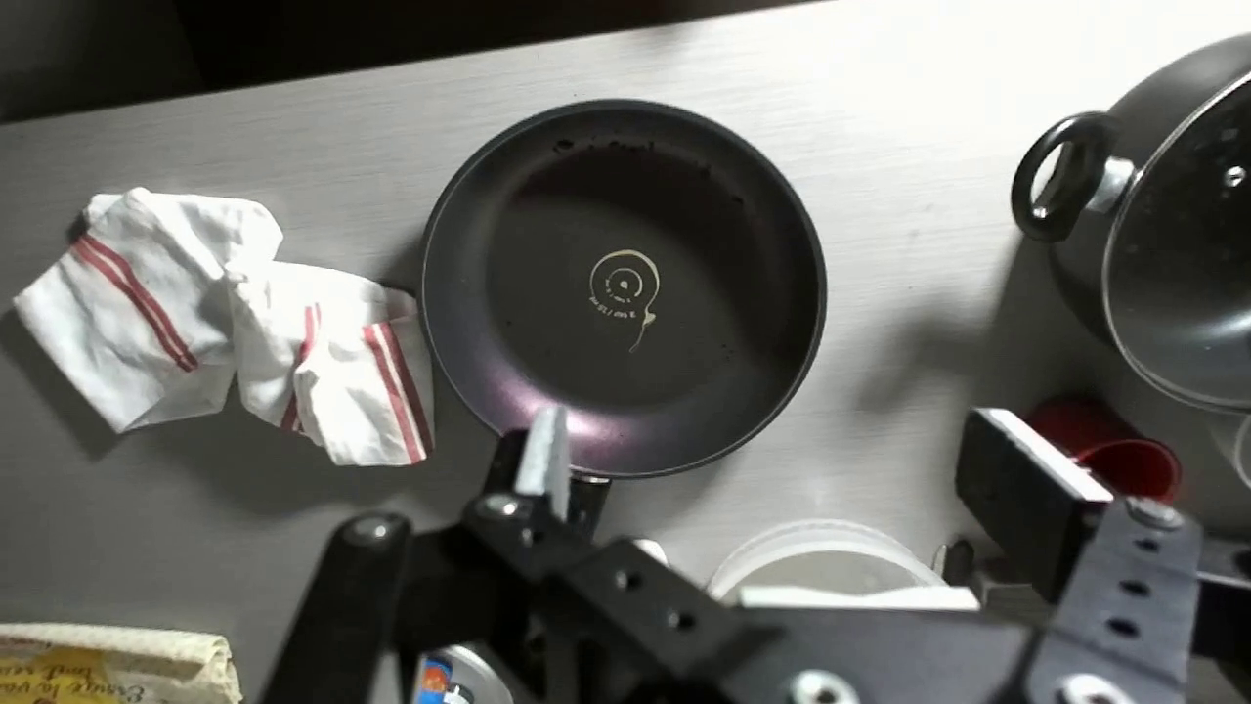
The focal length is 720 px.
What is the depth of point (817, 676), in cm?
7.4
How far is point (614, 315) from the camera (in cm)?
59.6
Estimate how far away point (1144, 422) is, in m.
0.613
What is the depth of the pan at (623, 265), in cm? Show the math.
True size ≈ 30.0 cm
Edges: (499, 134), (745, 441)
Size in pixels = sqrt((745 - 499)^2 + (441 - 134)^2) = 393 px
Depth = focal length * true size / size in pixels = 720 * 30.0 / 393 = 55.0 cm
